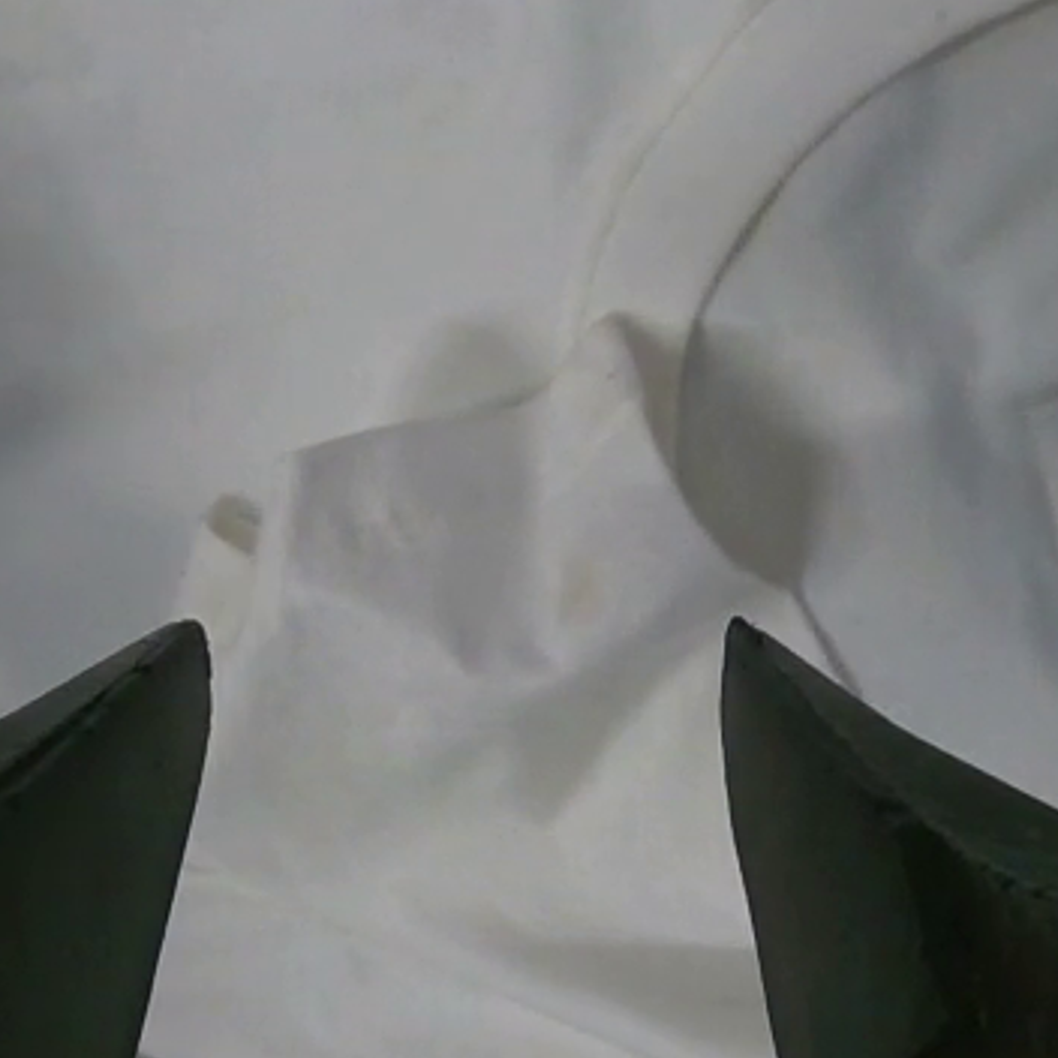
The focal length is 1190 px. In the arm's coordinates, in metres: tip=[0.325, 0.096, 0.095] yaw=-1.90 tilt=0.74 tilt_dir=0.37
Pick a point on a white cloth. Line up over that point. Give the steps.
White cloth: at (461, 247)
Where the gripper would land: (673, 500)
Gap right in the picture ≈ -0.050 m
Gap up in the picture ≈ 0.039 m
Picture right, in the arm's axes = (cos(yaw), sin(yaw)) = (cos(-1.90), sin(-1.90)) = (-0.323, -0.946)
Picture up, in the arm's axes = (-sin(yaw), cos(yaw)) = (0.946, -0.323)
Move = gap right · picture right + gap up · picture up = -0.050 · (-0.323, -0.946) + 0.039 · (0.946, -0.323) = (0.053, 0.035) m
New position = tip + move = (0.325, 0.096) + (0.053, 0.035) = (0.378, 0.131) m
Distance to move = √(0.053² + 0.035²) = 0.064 m
Lined up before moving (within 0.02 m)? 0.064 ≥ 0.02, so no
